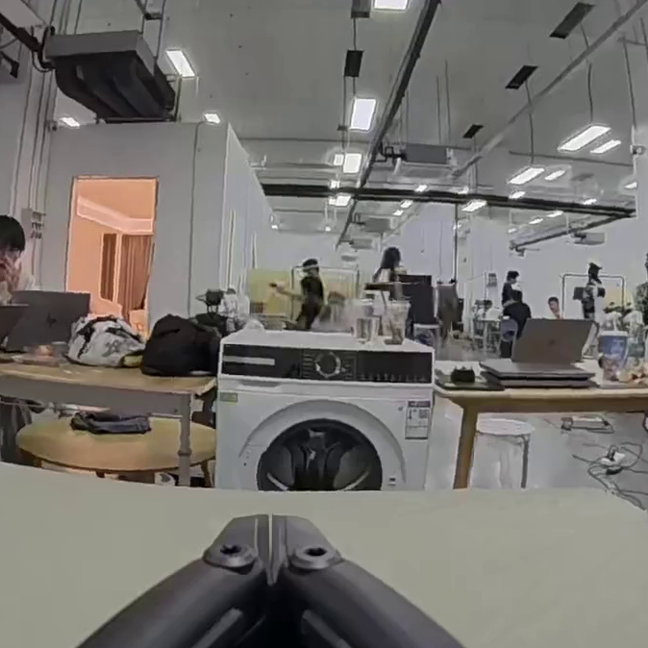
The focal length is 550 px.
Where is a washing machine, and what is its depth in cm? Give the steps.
Location: (313, 413)
Opposite edges: (217, 407), (431, 416)
Span in pixels = sqrt((431 - 217)^2 + (416 - 407)^2) = 214 px
True span: about 57.9 cm
Depth = focal length * true span / span in pixels = 550 * 57.9 / 214 = 148.8 cm
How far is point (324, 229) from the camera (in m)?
8.464
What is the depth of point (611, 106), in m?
6.496
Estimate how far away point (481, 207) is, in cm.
791.1
